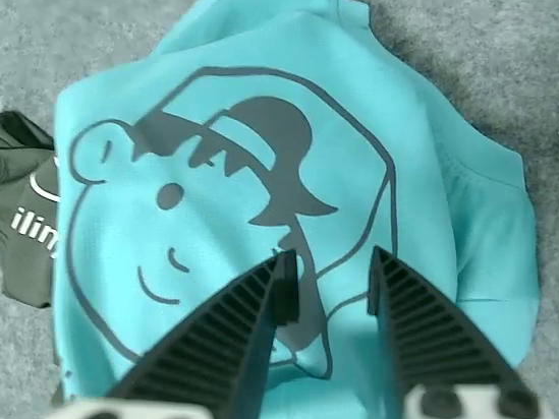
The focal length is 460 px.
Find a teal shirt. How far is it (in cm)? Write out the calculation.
Location: (270, 131)
Endpoints: (60, 203), (530, 203)
Apparent size = 530 − 60 = 470 px
True size ≈ 20.1 cm
Depth = focal length × true size ÷ apparent size = 460 × 20.1 ÷ 470 = 19.7 cm
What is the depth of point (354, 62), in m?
0.20
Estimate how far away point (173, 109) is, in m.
0.18
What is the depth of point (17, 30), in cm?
34.8
